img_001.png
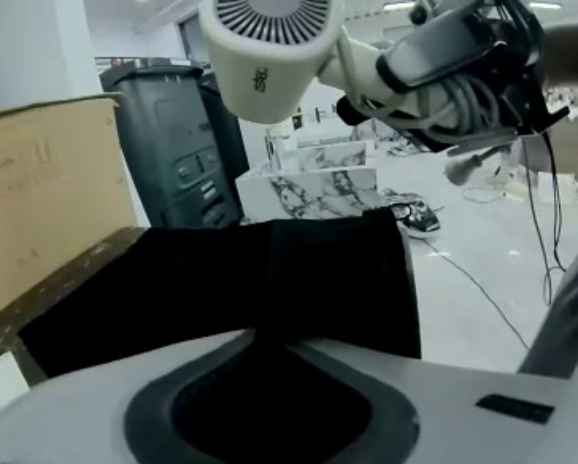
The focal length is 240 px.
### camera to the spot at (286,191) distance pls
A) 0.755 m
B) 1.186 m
A) 0.755 m

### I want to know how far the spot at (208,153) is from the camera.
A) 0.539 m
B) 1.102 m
B) 1.102 m

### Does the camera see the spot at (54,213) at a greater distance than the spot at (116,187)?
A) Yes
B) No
B) No

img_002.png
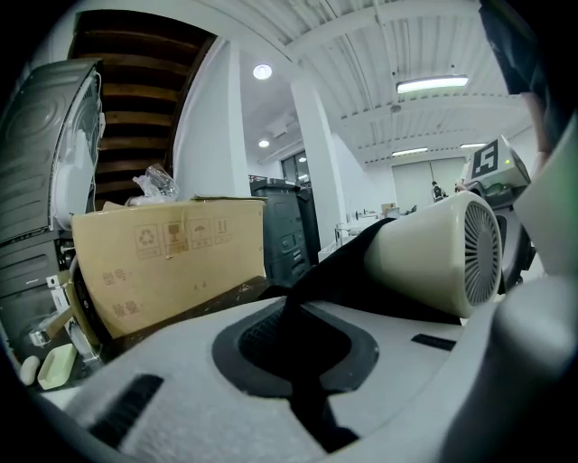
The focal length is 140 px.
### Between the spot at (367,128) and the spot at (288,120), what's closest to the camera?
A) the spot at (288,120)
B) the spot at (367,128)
B) the spot at (367,128)

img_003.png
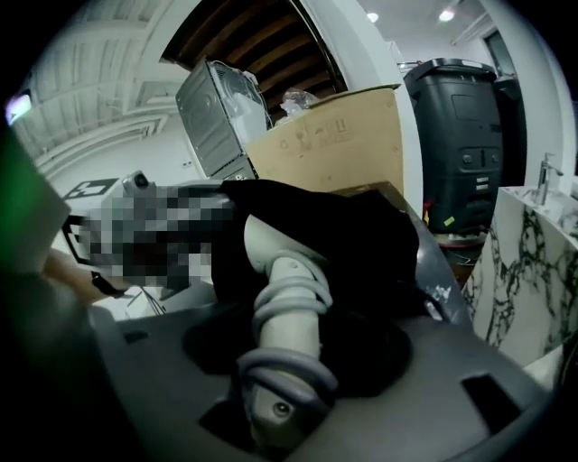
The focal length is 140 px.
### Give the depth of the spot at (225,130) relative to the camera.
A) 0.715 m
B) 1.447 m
A) 0.715 m

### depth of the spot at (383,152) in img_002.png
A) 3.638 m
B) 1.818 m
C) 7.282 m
A) 3.638 m

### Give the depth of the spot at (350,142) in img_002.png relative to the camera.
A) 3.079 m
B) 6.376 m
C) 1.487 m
A) 3.079 m

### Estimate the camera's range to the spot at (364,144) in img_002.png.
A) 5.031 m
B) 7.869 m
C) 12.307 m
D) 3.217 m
D) 3.217 m

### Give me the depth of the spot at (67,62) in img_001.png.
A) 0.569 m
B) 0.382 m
B) 0.382 m

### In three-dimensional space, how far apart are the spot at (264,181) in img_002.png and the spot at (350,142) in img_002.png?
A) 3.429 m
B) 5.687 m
A) 3.429 m

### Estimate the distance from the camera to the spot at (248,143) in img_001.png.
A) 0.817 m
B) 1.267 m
B) 1.267 m

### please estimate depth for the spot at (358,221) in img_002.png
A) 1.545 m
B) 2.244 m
B) 2.244 m

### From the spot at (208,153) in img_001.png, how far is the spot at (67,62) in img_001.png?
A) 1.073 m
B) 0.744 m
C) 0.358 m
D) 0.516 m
B) 0.744 m

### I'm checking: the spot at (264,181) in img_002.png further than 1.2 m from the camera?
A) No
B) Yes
A) No

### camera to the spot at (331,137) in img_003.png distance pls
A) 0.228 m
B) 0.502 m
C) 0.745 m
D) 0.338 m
D) 0.338 m

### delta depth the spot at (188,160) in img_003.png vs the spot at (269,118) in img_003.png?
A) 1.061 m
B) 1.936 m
A) 1.061 m

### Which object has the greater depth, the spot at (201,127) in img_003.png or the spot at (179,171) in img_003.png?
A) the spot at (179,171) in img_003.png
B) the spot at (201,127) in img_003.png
A) the spot at (179,171) in img_003.png

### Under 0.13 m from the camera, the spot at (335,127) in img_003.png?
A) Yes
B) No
B) No

